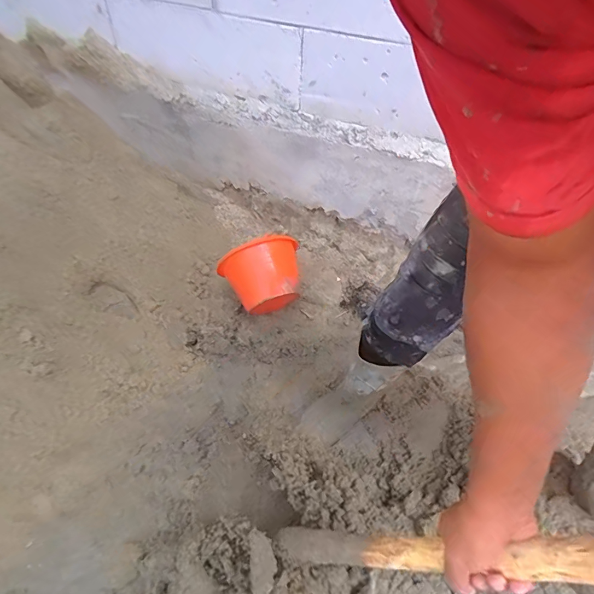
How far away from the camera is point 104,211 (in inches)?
45.62

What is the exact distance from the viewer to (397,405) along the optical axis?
1.023m

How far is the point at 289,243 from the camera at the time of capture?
3.510ft

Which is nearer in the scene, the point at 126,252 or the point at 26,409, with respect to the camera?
the point at 26,409

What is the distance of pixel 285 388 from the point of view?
40.59 inches

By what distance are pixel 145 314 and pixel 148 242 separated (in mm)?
252

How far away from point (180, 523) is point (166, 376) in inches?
14.44

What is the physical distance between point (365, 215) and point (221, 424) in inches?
28.63

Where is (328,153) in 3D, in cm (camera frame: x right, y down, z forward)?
(8.9, -40.5, 110.9)

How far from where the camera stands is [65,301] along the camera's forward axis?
1.014 metres

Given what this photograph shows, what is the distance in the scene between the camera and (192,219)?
131.4 centimetres

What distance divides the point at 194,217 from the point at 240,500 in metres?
0.888

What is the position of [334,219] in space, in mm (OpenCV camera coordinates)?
(121, -249, 1259)

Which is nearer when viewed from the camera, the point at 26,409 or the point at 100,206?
the point at 26,409

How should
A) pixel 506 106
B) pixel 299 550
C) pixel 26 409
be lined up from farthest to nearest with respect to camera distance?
pixel 26 409 → pixel 299 550 → pixel 506 106

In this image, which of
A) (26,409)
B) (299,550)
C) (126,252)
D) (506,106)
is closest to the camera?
(506,106)

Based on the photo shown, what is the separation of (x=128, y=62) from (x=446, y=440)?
1.365 meters

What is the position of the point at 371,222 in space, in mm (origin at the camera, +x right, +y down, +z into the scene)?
(232, -230, 1217)

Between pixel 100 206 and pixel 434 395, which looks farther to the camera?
pixel 100 206

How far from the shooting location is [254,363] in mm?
1081

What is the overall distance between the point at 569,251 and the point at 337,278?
1.003 meters

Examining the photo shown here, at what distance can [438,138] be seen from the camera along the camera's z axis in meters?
0.994

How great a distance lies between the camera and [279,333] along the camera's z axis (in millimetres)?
1127
